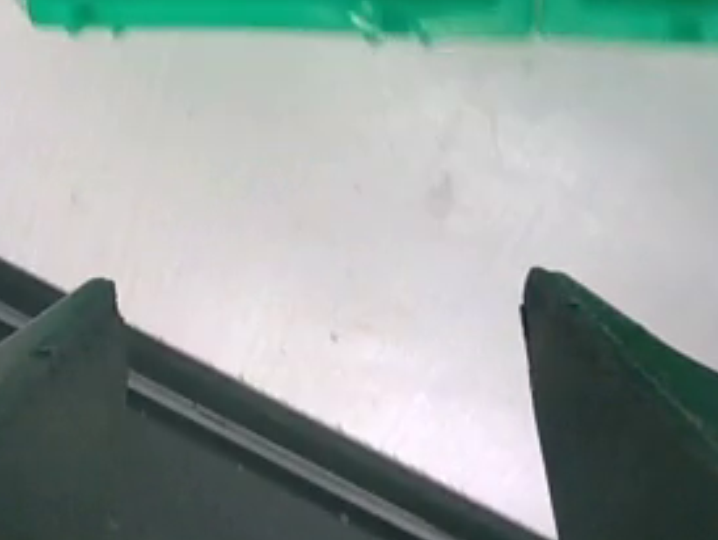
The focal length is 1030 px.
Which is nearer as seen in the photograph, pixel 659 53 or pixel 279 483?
pixel 659 53

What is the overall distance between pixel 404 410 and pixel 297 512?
73 millimetres

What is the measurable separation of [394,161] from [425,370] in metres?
0.09

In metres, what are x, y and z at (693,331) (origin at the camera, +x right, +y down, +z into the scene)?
(0.117, 0.021, 0.363)

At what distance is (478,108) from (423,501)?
0.17 meters

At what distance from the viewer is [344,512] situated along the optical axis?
44.1cm

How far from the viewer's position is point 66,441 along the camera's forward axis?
11.5 cm

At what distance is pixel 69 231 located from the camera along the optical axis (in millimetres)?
409

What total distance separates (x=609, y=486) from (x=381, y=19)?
0.17 meters

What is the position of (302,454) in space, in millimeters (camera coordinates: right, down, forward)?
(-24, 76, 435)

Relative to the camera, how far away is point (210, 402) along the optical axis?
433 mm

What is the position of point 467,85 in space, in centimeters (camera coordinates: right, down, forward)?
(3.6, -6.2, 34.1)

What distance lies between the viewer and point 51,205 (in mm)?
405

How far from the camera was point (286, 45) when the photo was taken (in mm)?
349

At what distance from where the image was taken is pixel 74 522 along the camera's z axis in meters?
0.12

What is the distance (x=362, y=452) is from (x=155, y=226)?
125 millimetres

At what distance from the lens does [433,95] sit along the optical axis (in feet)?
1.13

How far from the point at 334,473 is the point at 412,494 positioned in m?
0.03

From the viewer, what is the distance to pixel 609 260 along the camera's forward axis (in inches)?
14.12
